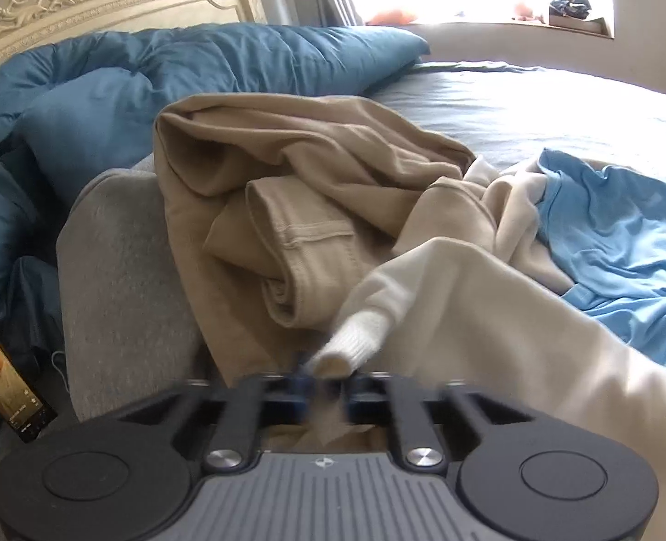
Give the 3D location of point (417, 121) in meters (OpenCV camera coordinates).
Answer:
(0.163, -0.288, 0.606)

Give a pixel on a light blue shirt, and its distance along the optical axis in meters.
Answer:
[612, 238], 0.220 meters

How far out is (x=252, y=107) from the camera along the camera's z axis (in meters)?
0.213

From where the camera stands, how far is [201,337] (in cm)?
19.3

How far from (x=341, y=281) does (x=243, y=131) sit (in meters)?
0.111

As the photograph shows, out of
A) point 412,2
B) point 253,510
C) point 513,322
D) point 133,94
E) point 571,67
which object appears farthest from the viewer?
point 412,2

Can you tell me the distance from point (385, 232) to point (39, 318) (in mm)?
405

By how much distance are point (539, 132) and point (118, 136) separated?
654mm

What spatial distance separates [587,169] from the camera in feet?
0.825

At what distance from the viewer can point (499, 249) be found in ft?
0.604

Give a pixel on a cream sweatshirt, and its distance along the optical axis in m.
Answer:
(488, 302), 0.159 m

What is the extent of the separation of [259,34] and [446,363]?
0.722 metres

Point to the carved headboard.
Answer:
[74, 3]

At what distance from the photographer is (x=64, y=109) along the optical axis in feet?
1.041

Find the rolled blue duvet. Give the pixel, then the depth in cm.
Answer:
(189, 76), 43.4 cm

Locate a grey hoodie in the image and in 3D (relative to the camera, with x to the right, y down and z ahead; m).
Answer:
[120,256], at (-0.147, -0.011, 0.206)

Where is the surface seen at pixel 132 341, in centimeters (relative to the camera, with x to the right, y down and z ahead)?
(-12.6, 4.5, 18.8)

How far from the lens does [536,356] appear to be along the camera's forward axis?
0.471 ft

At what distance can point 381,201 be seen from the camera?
20.5 centimetres

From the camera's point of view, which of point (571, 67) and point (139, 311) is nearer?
point (139, 311)

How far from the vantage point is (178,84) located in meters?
0.414

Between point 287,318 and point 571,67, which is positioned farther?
point 571,67
